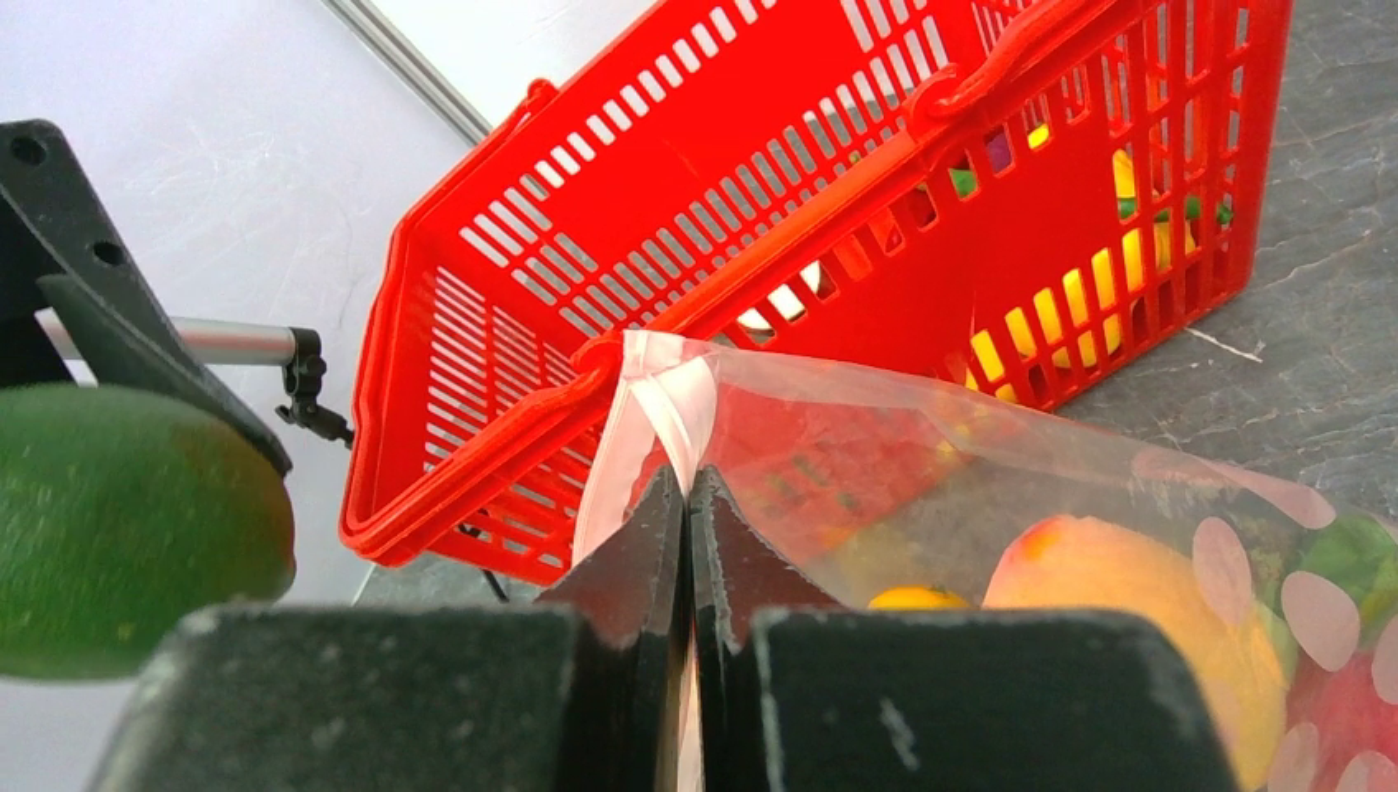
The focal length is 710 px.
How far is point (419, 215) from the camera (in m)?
0.499
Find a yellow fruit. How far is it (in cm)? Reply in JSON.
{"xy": [1080, 561], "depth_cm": 23.4}
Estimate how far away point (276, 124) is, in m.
0.778
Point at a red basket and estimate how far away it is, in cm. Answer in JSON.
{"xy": [778, 136], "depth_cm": 52.2}
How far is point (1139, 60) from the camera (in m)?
0.245
